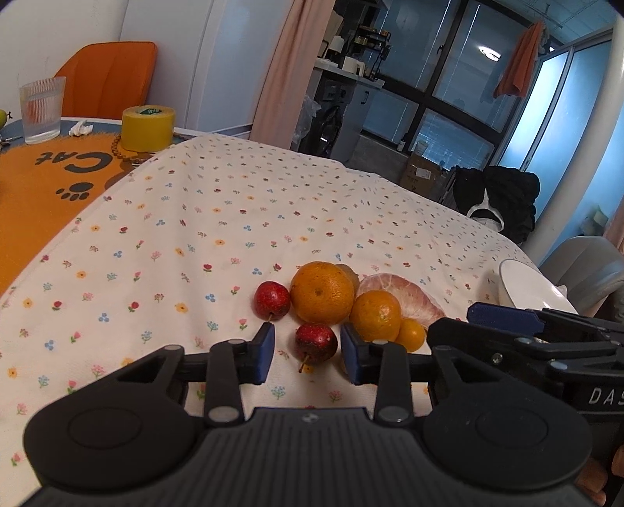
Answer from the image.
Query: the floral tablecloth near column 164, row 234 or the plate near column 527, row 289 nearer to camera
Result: floral tablecloth
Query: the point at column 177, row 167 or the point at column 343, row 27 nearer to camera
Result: point at column 177, row 167
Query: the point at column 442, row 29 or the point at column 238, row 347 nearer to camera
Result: point at column 238, row 347
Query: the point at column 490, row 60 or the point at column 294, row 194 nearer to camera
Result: point at column 294, row 194
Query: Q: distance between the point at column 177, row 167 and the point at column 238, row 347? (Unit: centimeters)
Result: 23.8
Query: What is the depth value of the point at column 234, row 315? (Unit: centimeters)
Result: 18.0
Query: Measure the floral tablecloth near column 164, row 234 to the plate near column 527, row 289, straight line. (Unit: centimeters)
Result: 42.7
